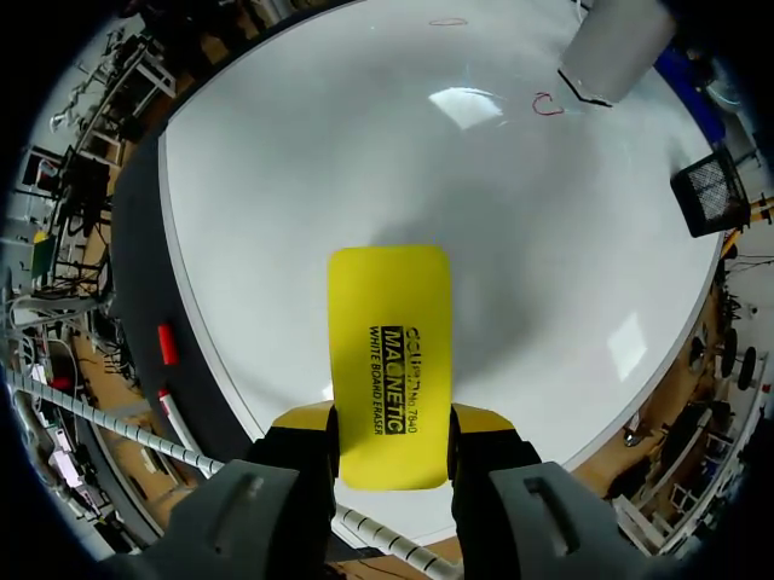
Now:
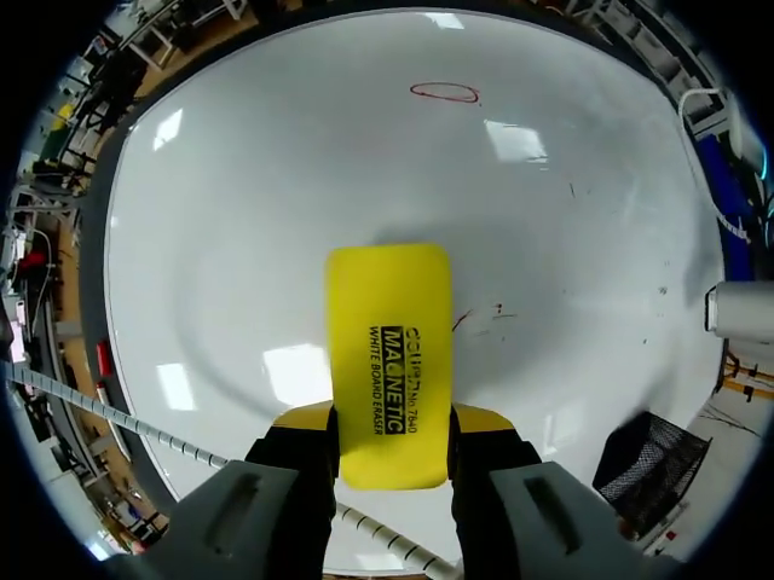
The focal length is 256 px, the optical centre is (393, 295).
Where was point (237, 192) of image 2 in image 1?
[347, 79]
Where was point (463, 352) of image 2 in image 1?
[549, 116]
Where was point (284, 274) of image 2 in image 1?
[419, 99]
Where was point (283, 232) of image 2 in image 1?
[404, 83]
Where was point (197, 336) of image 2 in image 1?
[343, 171]
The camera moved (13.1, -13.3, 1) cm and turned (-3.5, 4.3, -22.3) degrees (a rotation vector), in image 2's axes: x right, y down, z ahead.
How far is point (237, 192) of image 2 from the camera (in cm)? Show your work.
Same point in image 1: (347, 79)
Lens distortion: too large to triangulate
Estimated depth ≈ 13.9 cm
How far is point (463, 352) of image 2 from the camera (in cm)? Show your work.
Same point in image 1: (549, 116)
Lens distortion: too large to triangulate
Estimated depth ≈ 13.8 cm
